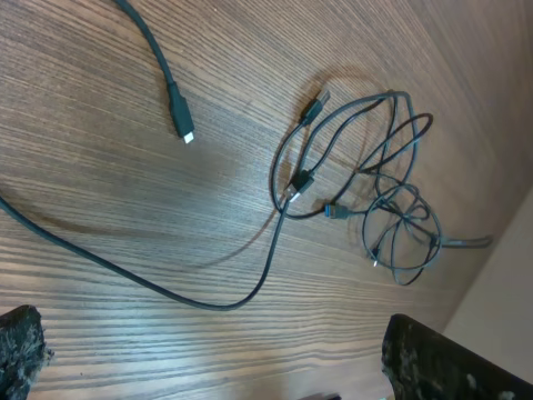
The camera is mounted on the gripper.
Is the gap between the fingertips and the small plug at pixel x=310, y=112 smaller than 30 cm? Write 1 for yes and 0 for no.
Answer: 1
